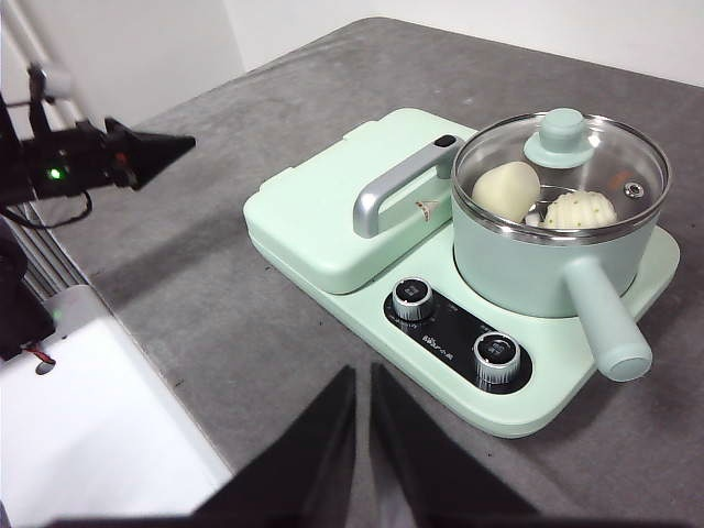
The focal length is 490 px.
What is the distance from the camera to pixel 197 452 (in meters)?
0.417

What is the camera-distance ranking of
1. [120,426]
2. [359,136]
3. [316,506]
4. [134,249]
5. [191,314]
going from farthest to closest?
[134,249]
[359,136]
[191,314]
[120,426]
[316,506]

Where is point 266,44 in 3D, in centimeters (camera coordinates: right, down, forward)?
(-27.6, -64.1, 146.4)

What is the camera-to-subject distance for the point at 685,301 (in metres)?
0.453

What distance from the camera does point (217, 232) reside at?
62.7 centimetres

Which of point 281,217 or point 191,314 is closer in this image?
point 281,217

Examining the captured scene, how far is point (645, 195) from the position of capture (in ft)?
1.210

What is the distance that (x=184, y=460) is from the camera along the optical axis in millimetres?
413

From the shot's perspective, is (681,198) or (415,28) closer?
(681,198)

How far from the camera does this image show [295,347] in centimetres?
48.0

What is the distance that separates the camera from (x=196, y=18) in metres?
1.486

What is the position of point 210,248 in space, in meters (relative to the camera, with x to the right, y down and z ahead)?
(-0.183, -0.018, 0.607)

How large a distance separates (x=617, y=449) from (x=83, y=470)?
42.8 centimetres

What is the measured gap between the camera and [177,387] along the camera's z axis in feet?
1.528

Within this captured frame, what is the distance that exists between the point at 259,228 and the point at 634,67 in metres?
0.640

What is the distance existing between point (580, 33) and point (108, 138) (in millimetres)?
718

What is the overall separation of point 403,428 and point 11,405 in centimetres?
52.9
